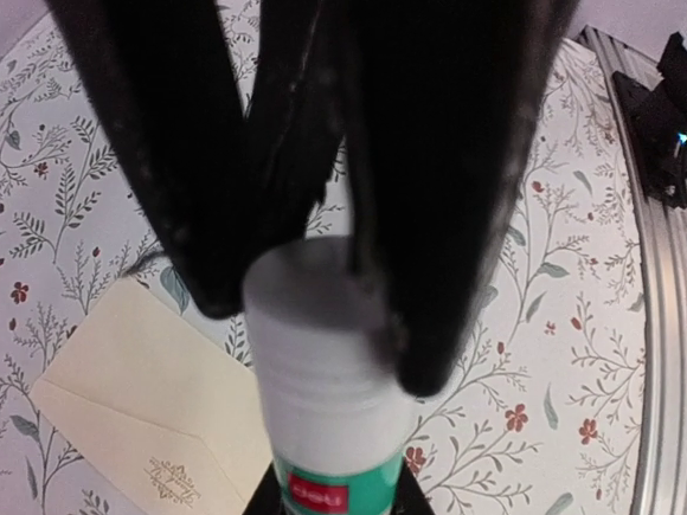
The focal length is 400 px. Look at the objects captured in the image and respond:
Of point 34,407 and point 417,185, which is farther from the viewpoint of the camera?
point 34,407

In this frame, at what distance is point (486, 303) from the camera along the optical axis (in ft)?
0.856

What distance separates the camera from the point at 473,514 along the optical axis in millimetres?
204

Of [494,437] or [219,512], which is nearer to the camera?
[219,512]

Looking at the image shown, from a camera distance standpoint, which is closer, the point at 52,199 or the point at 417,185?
the point at 417,185

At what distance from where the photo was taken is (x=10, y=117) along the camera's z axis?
0.281 meters

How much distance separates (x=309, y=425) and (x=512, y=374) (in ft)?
0.791

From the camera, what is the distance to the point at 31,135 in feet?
0.901

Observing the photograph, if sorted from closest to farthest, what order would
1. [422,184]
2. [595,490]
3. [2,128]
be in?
[422,184]
[595,490]
[2,128]

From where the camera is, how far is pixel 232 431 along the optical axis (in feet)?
0.688

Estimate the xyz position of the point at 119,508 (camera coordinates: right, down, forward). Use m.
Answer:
(-0.131, 0.148, 0.180)

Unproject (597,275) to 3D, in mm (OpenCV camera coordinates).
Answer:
(205, 14, 282)

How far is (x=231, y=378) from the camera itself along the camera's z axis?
0.730 feet

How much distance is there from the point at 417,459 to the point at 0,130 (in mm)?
442

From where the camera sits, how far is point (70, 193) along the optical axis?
25.7 cm

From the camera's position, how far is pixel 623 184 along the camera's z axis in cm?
33.0

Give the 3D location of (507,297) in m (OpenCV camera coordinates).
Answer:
(0.114, 0.028, 0.265)

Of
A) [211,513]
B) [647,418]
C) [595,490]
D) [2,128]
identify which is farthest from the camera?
[2,128]

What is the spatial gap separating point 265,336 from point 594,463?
11.56 inches

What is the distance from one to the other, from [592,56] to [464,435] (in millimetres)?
497

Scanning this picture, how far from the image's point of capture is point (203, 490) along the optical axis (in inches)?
7.61

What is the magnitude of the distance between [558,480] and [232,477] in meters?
0.208

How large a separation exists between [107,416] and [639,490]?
1.225 ft
